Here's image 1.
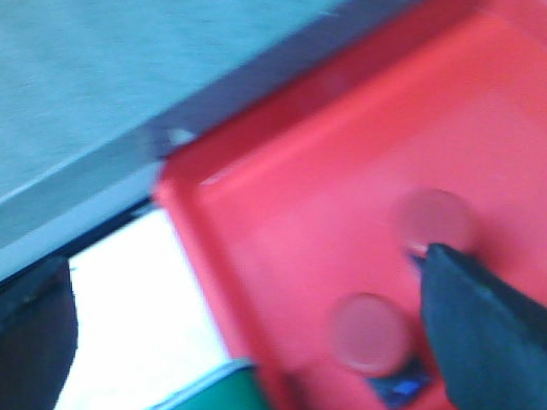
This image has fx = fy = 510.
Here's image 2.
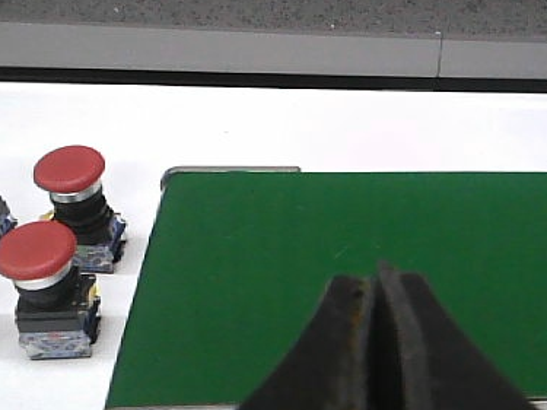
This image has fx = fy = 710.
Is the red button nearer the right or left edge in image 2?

Left

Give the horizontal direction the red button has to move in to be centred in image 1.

Left

